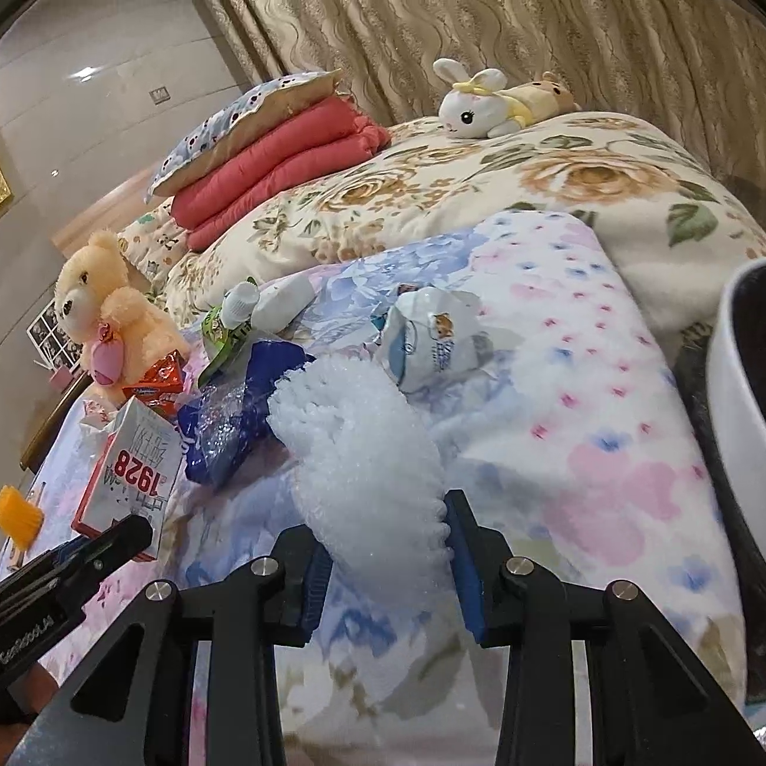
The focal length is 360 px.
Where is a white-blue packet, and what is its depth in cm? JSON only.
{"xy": [433, 342], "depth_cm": 17.0}
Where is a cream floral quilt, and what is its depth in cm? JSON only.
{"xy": [498, 194], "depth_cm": 34.1}
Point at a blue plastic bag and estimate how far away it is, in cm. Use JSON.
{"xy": [238, 412], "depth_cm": 18.9}
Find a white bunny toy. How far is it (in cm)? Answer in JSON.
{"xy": [480, 106], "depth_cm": 49.5}
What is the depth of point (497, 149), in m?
0.43
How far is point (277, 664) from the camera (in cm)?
11.7
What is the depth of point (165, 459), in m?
0.18
